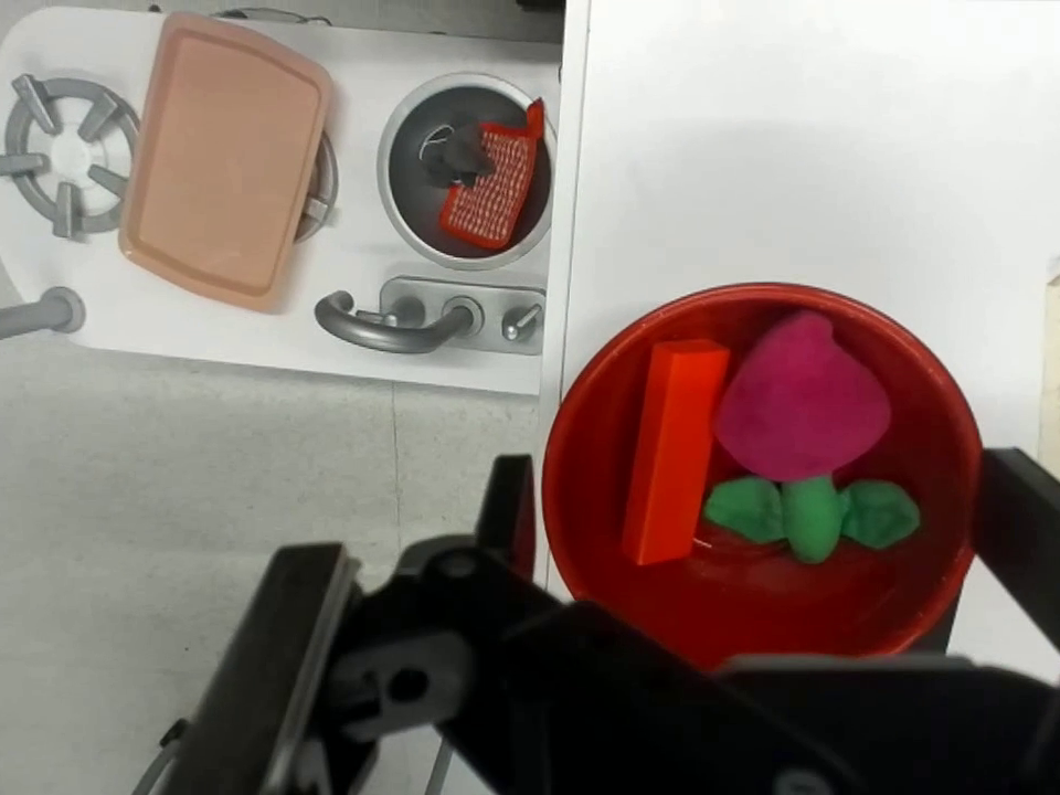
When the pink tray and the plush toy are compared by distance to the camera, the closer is the plush toy.
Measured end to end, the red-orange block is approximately 0.092 m.
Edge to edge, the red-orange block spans 0.030 m.
